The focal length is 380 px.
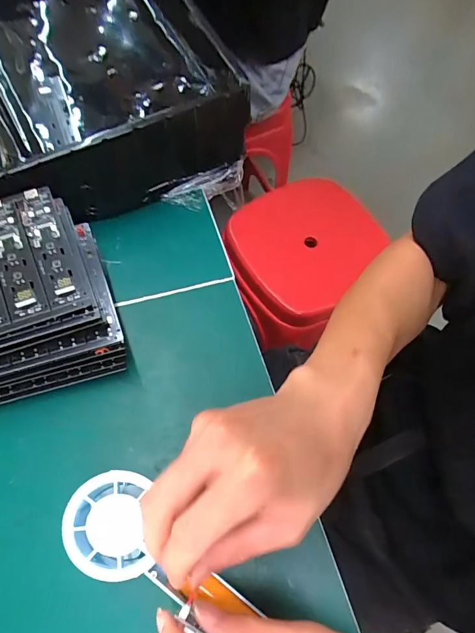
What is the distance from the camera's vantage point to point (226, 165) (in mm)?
384

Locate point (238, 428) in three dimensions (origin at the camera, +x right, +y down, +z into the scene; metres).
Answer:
(0.000, 0.053, 0.165)

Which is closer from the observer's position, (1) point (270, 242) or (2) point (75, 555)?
(2) point (75, 555)

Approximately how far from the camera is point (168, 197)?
0.378m

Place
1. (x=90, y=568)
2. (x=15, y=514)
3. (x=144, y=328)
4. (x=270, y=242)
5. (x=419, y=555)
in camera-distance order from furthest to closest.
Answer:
(x=270, y=242) > (x=419, y=555) > (x=144, y=328) > (x=15, y=514) > (x=90, y=568)

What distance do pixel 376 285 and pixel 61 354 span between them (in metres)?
0.239

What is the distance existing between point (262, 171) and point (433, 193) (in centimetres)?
107.6

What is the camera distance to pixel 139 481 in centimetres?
19.1

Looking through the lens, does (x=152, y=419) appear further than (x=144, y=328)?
No

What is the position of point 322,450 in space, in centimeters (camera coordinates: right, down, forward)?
(4.1, 6.8, 17.6)

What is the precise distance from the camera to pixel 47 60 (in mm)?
399

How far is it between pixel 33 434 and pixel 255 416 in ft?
0.576

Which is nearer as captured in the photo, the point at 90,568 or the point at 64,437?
the point at 90,568

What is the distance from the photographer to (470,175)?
13.06 inches

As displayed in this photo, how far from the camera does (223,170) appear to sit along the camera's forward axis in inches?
15.11

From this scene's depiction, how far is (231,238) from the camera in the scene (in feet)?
2.426

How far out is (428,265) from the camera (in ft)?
1.069

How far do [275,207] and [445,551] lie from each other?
0.602m

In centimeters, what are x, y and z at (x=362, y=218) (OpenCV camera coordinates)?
(23.2, -16.5, 80.4)

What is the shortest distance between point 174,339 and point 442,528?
1.064 feet

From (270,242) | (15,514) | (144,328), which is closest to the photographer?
(15,514)

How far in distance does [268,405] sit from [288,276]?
1.922ft

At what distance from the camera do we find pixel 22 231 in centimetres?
26.6
